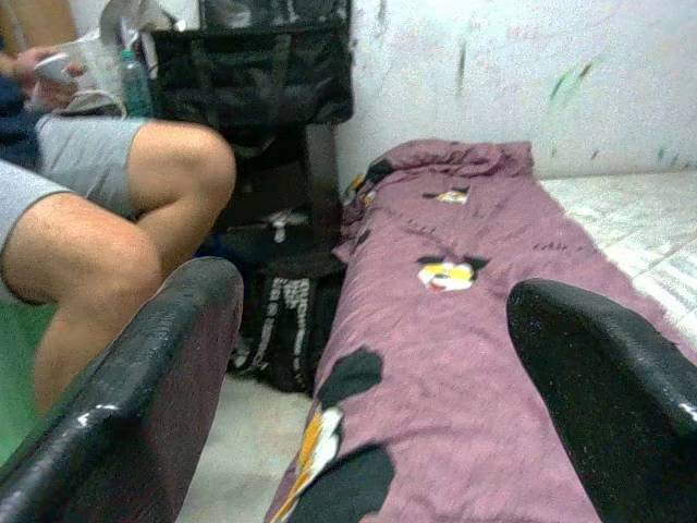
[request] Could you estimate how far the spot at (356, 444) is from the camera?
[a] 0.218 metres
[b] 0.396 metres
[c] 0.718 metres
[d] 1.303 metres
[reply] b
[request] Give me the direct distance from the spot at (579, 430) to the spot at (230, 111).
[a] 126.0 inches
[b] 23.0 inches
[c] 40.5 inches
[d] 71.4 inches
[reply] c
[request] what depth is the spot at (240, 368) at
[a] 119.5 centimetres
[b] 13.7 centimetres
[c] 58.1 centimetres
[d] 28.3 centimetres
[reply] a
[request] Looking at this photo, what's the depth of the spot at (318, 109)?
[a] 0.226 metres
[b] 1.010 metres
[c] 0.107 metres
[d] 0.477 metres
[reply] b
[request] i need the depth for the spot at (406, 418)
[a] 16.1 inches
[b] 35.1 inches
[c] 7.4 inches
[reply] a
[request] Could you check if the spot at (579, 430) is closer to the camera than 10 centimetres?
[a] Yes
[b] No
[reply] a
